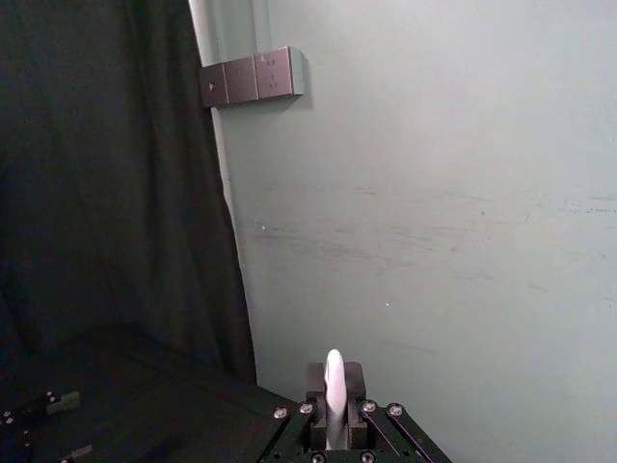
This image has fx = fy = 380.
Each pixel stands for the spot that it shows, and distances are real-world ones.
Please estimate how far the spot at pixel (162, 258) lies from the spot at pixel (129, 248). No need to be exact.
Roughly 0.08 m

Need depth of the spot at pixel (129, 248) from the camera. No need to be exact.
Roughly 0.89 m

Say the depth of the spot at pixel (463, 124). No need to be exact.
Roughly 0.62 m

